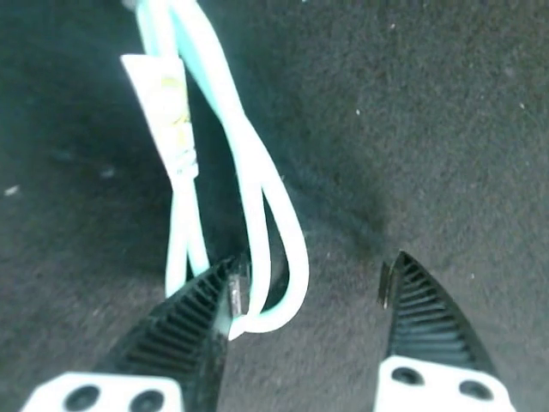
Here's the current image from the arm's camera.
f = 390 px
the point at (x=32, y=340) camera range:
4.8 in
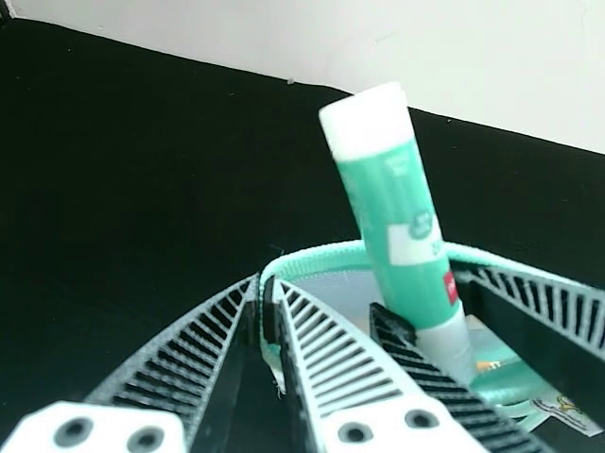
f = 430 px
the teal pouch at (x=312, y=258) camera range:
6.1 in
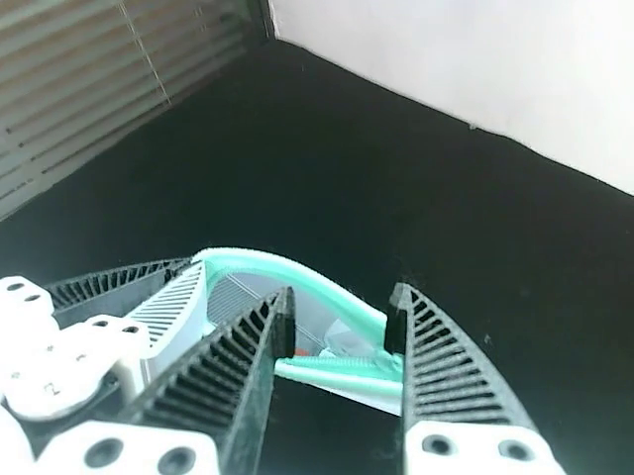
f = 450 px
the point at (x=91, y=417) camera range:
5.3 in
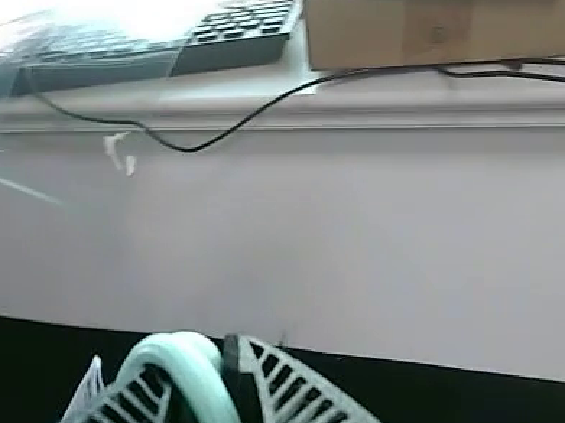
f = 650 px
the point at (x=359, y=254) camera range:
21.0 in
